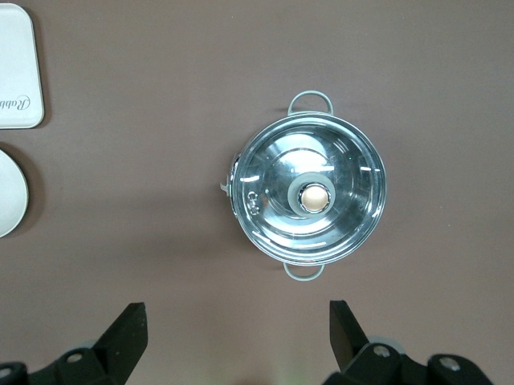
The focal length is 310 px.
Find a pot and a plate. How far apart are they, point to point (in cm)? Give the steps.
Pot: pixel (303, 188), depth ≈ 45.0 cm
Plate: pixel (13, 184), depth ≈ 61.7 cm
Gap in the image plane ≈ 55.8 cm
Depth gap = 61.7 − 45.0 = 16.7 cm
Total distance = √(gap in the image plane² + depth gap²) = √(55.8² + 16.7²) = 58.2 cm
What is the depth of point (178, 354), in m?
0.68
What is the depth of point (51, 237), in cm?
64.0
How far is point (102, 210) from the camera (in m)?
0.63
